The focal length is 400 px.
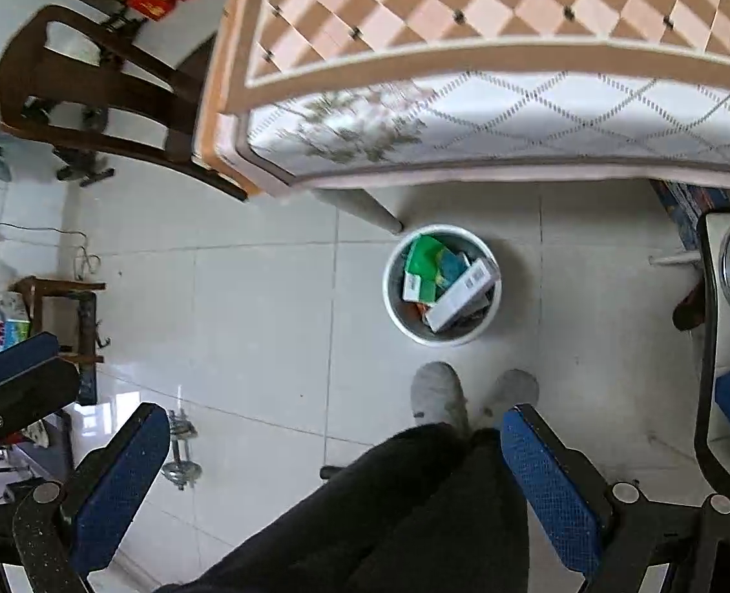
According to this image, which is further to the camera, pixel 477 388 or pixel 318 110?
pixel 477 388

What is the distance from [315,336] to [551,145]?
95.8 cm

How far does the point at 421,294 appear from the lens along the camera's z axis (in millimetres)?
862

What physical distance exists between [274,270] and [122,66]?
1760mm

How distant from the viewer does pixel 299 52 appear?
40.7 cm

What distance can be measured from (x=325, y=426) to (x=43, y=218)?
6.216 ft

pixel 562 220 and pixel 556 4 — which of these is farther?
pixel 562 220

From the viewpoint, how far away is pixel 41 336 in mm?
179

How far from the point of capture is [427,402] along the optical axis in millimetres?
989

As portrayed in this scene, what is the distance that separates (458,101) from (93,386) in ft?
6.88

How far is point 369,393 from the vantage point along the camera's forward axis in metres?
1.13

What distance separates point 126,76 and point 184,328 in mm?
947

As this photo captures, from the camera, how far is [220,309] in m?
1.35

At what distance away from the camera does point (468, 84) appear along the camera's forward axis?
0.33 meters

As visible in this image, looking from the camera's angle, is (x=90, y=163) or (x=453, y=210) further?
(x=90, y=163)

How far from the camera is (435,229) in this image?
81.3cm

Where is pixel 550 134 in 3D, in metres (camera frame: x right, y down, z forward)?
(0.183, -0.157, 0.336)

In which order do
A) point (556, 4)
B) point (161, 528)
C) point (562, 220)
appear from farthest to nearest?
point (161, 528) → point (562, 220) → point (556, 4)

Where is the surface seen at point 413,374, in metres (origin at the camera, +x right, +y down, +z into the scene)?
(0.135, 0.215, 1.088)

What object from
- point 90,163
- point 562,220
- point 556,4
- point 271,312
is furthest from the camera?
point 90,163

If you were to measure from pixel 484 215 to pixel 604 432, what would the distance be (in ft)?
2.22

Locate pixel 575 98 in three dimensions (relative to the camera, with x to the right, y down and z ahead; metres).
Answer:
(0.195, -0.177, 0.292)

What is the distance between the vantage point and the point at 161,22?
5.460ft
